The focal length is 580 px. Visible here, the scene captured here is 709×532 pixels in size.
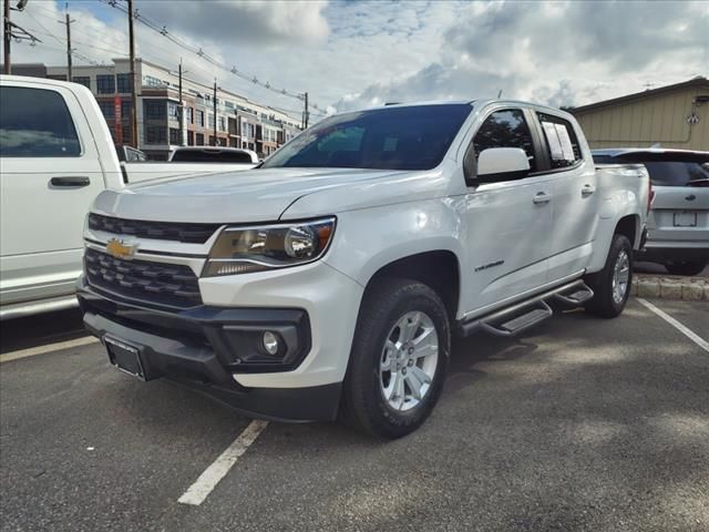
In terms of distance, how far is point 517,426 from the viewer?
323cm

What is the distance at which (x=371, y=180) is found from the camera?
2.88 meters

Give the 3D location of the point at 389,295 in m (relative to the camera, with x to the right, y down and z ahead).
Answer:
(0.17, 0.14, 2.83)

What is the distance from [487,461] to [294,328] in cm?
120

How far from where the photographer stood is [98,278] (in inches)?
124

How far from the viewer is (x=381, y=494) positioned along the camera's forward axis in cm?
256

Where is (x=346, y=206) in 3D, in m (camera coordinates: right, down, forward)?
(-0.04, -0.27, 2.62)

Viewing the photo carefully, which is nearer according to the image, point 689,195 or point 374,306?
point 374,306

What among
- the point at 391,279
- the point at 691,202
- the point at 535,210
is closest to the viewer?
the point at 391,279

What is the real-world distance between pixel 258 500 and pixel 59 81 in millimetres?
3818

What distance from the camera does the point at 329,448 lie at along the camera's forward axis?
2.98m

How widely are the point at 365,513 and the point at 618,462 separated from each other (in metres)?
1.29

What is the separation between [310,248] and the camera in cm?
250

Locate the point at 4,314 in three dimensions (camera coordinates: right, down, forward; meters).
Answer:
(-2.57, 0.35, 4.29)

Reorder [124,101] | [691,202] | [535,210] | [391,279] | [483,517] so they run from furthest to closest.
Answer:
[124,101] → [691,202] → [535,210] → [391,279] → [483,517]

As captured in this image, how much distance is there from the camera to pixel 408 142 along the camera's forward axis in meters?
3.67

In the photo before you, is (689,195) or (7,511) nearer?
(7,511)

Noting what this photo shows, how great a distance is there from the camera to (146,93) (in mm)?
78000

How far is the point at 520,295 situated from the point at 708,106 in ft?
55.8

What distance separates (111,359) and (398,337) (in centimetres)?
148

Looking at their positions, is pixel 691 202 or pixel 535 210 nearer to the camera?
pixel 535 210

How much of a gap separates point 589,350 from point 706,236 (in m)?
3.14

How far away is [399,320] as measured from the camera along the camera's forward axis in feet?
9.53
